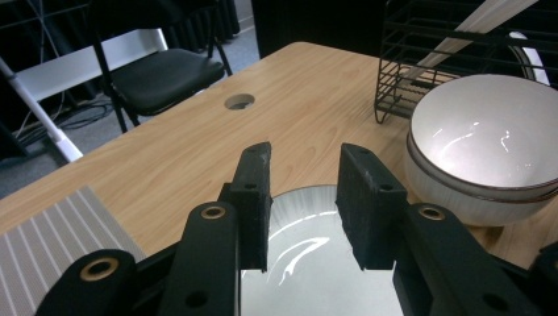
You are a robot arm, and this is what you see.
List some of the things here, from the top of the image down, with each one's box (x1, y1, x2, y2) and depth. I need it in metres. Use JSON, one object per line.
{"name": "black folding chair", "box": [88, 0, 232, 133], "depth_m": 0.989}
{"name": "white bowl", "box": [411, 75, 558, 200], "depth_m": 0.239}
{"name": "white bowl", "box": [404, 142, 557, 226], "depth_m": 0.211}
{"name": "white plate", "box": [242, 186, 403, 316], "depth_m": 0.233}
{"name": "gray striped placemat", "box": [0, 187, 145, 316], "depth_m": 0.282}

